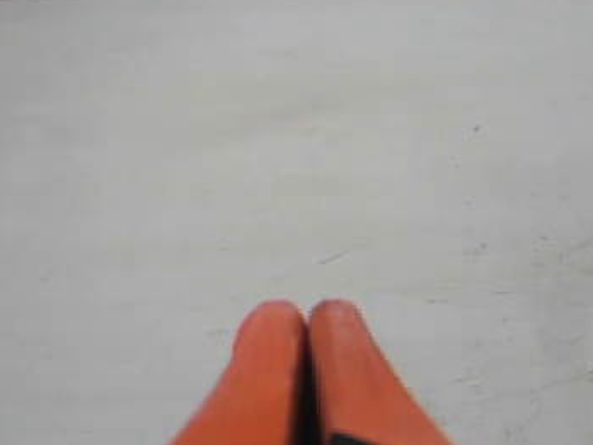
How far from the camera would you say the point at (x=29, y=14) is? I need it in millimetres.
~640 millimeters.
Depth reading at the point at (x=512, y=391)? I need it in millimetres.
~329 millimeters.
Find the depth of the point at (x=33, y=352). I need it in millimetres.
~366 millimeters.
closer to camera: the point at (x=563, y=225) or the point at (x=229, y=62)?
The point at (x=563, y=225).
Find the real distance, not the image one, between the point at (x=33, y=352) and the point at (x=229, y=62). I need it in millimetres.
~257 millimeters.
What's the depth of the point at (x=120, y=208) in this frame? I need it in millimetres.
~438 millimeters.
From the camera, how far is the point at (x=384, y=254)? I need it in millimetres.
~394 millimeters.
